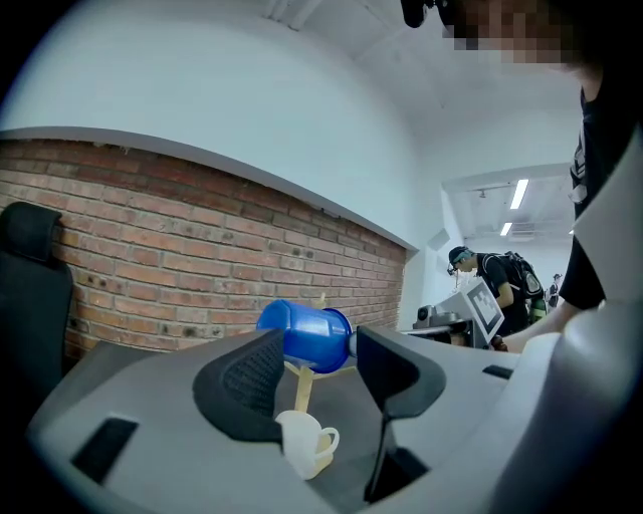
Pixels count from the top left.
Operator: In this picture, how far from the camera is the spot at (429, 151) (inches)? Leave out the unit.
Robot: 52.5
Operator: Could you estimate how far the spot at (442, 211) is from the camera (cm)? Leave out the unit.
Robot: 113.2
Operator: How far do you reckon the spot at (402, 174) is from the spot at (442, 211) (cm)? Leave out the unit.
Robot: 50.6
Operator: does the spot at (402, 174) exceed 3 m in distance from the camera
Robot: nope
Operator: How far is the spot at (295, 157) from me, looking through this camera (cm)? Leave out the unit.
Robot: 52.4
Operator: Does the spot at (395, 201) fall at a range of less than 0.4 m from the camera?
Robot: nope
